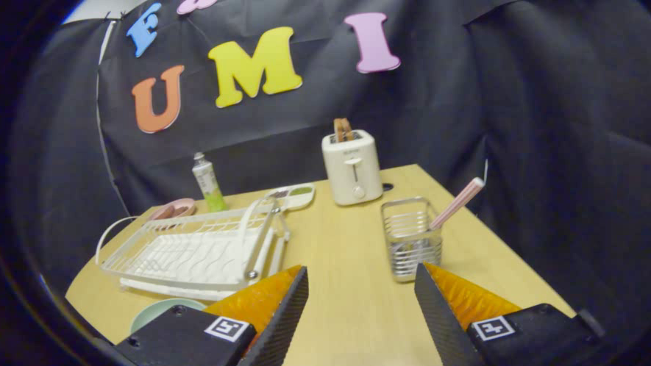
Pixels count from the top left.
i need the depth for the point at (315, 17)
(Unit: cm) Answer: 66.5 centimetres
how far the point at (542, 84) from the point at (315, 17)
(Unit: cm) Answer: 80.7 centimetres
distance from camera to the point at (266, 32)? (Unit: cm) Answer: 69.0 centimetres
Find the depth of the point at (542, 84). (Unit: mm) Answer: 384 millimetres
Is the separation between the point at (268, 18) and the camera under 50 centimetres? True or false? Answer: false
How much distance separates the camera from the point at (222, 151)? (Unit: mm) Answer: 847 millimetres
